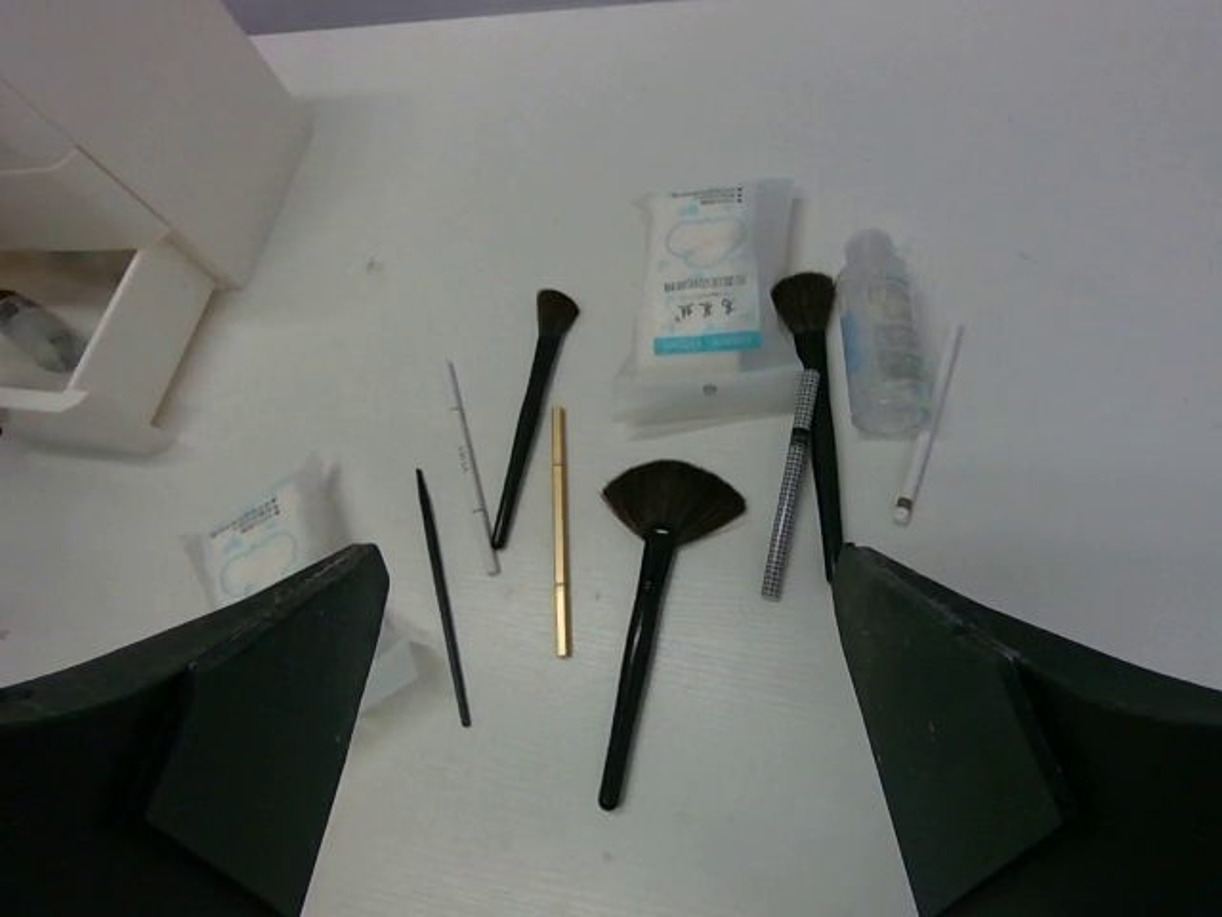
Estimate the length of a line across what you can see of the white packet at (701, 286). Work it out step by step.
True size ≈ 14.3 cm
Opposite edges: (697, 191), (708, 420)
Size in the image = √((708 - 697)² + (420 - 191)²) = 229 px
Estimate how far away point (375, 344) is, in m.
0.52
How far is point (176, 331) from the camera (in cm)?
53.9
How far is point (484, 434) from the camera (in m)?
0.48
